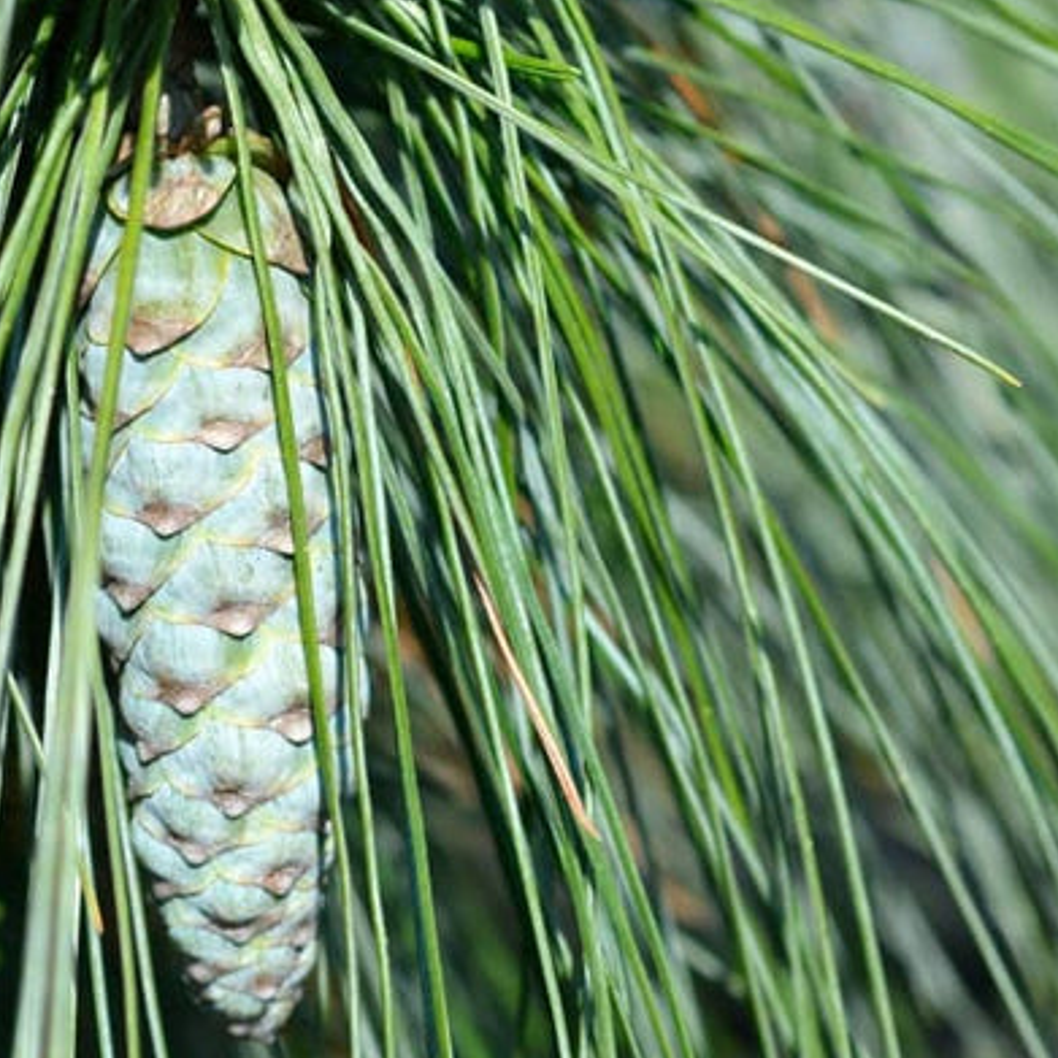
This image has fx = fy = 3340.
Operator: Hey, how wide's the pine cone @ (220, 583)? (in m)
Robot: Around 0.028 m.
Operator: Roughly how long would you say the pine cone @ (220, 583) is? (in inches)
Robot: Around 4.3 in.
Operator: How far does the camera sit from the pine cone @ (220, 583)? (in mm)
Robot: Around 408 mm.
